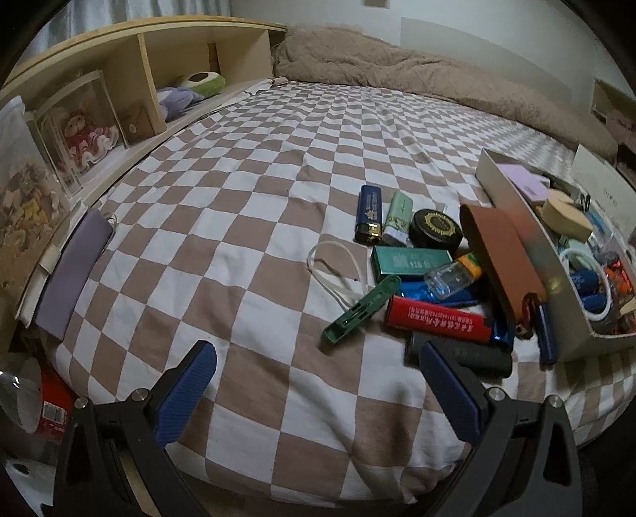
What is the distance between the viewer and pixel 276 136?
13.77 inches

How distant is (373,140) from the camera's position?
1.214ft

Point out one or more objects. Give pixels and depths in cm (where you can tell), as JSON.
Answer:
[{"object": "wooden shelf", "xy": [131, 92]}, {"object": "brown case", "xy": [503, 259], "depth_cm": 14.3}, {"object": "open cardboard box", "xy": [557, 275]}, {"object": "red lighter", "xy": [437, 320], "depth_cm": 13.2}, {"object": "blue lighter", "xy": [369, 215], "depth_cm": 20.5}, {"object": "black round tin", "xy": [436, 230], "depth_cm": 18.6}]

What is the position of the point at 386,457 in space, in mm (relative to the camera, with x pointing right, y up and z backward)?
(38, -98, -100)

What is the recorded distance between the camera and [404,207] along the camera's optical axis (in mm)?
216

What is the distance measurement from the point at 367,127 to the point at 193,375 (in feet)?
1.60

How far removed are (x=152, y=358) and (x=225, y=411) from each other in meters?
0.06

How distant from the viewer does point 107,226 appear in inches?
7.58

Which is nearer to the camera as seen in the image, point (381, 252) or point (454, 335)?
point (454, 335)

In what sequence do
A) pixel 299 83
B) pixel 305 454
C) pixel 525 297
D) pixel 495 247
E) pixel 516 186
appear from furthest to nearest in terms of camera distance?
pixel 299 83, pixel 516 186, pixel 495 247, pixel 525 297, pixel 305 454

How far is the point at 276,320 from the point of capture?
146 mm

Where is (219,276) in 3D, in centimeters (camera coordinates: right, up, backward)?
(-6.9, -0.3, -16.6)

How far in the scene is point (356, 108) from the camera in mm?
499

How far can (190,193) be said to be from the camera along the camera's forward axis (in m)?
0.24

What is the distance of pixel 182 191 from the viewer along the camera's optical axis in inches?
9.61

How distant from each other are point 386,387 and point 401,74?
1.07 metres

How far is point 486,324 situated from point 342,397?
103 millimetres
